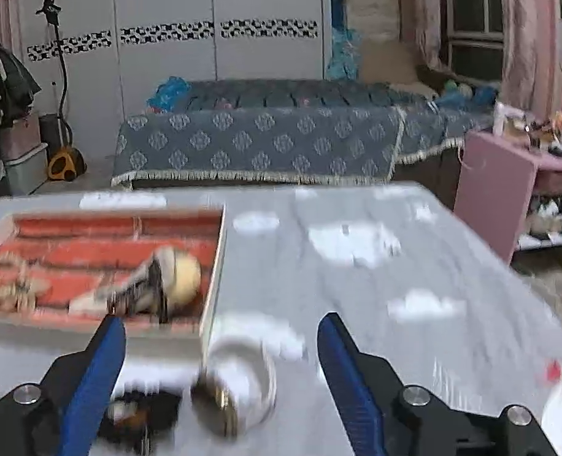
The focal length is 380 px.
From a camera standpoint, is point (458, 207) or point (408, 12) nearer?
point (458, 207)

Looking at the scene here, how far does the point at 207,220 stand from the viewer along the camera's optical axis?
47.6 centimetres

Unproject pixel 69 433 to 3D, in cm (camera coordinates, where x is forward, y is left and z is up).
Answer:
(5.9, 4.1, -4.2)

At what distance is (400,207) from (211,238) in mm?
279

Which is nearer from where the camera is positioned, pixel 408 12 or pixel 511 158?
pixel 511 158

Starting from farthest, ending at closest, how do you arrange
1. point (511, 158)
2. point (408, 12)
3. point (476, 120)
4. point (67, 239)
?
point (408, 12) > point (476, 120) > point (511, 158) > point (67, 239)

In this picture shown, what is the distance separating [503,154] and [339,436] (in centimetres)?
164.4

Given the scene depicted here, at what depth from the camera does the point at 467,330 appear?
1.007 ft

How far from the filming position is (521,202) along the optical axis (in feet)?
4.610

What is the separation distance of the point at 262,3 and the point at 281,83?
794 millimetres

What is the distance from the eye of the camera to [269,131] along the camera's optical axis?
5.179 ft

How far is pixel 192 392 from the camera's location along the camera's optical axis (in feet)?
0.753

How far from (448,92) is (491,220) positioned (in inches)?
55.41

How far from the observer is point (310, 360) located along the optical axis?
0.931 ft

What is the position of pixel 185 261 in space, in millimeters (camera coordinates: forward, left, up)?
(335, 86, -30)

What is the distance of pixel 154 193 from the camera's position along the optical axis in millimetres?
599

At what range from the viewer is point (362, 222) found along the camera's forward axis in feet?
1.642

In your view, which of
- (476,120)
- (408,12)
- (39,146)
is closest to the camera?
(476,120)

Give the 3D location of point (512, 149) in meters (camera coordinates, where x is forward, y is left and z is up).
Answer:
(1.435, -1.047, 0.339)

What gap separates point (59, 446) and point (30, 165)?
127.38 inches

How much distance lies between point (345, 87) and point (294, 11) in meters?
0.888

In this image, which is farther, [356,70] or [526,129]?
[356,70]

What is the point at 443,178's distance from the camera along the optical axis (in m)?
1.813
